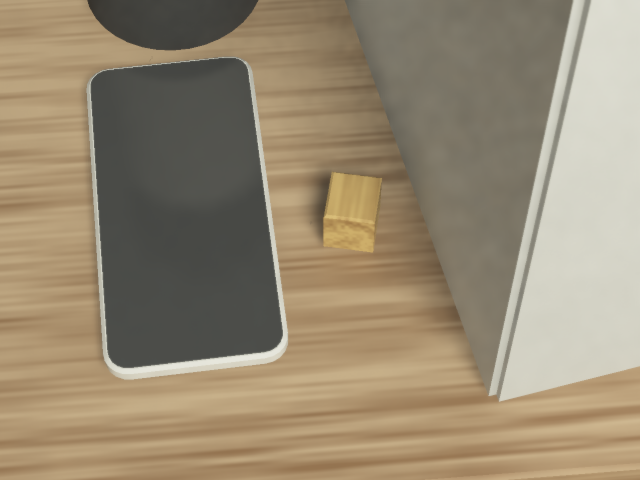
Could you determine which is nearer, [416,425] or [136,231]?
[416,425]

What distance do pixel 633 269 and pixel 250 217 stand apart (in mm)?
183

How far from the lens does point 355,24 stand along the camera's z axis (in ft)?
2.37

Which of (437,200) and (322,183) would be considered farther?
(322,183)

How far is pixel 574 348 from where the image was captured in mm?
598

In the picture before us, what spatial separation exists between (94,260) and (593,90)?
0.935 ft

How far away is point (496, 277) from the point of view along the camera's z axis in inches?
22.25

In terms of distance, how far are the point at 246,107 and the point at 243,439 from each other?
16.3cm

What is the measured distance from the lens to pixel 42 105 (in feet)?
2.31

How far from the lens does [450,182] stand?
1.980 ft

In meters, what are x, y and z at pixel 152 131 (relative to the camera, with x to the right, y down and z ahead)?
(-0.076, -0.050, 0.685)

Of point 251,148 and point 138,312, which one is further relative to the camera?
point 251,148

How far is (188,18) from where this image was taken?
70.2cm

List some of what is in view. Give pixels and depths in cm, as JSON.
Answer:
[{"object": "block", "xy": [352, 211], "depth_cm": 64.1}]

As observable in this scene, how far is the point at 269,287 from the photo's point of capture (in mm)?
642

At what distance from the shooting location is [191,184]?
0.67 metres

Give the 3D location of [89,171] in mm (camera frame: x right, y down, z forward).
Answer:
(-105, -31, 684)

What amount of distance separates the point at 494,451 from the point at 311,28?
0.23 m
